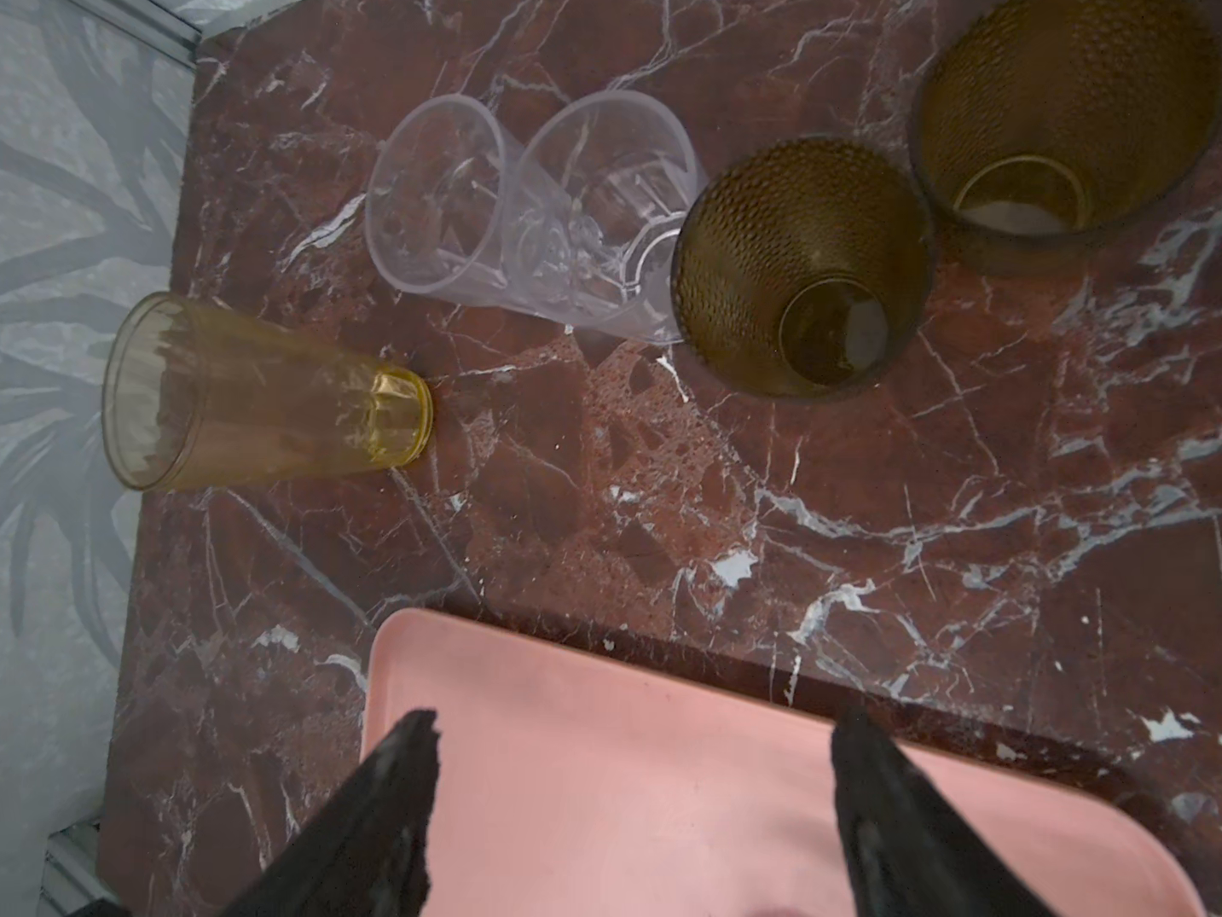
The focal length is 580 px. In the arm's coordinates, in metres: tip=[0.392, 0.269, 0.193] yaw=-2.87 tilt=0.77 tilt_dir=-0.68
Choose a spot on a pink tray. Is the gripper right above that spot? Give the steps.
Pink tray: at (634, 794)
Spot straight below the gripper: (821, 584)
Error right in the picture ≈ -0.091 m
Error up in the picture ≈ -0.098 m
Picture right, in the arm's axes = (cos(yaw), sin(yaw)) = (cos(-2.87), sin(-2.87)) = (-0.963, -0.268)
Picture up, in the arm's axes = (-sin(yaw), cos(yaw)) = (0.268, -0.963)
Move = error right × picture right + error up × picture up = -0.091 × (-0.963, -0.268) + (-0.098) × (0.268, -0.963) = (0.061, 0.119) m
Target = tip + move = (0.392, 0.269) + (0.061, 0.119) = (0.453, 0.388) m
Distance to move = √(0.061² + 0.119²) = 0.134 m
Lined up (within 0.02 m)? 0.134 ≥ 0.02, so no
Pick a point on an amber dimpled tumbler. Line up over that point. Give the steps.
Amber dimpled tumbler: at (805, 246)
Spot straight below the gripper: (821, 584)
Error right in the picture ≈ 0.005 m (as if seen from straight overhead; perspective puts the point's pixel left of the landing spot)
Error up in the picture ≈ 0.131 m
Picture right, in the arm's axes = (cos(yaw), sin(yaw)) = (cos(-2.87), sin(-2.87)) = (-0.963, -0.268)
Picture up, in the arm's axes = (-sin(yaw), cos(yaw)) = (0.268, -0.963)
Move = error right × picture right + error up × picture up = 0.005 × (-0.963, -0.268) + 0.131 × (0.268, -0.963) = (0.030, -0.127) m
Target = tip + move = (0.392, 0.269) + (0.030, -0.127) = (0.422, 0.142) m
Distance to move = √(0.030² + (-0.127)²) = 0.130 m
Already lined up (within 0.02 m)? 0.130 ≥ 0.02, so no
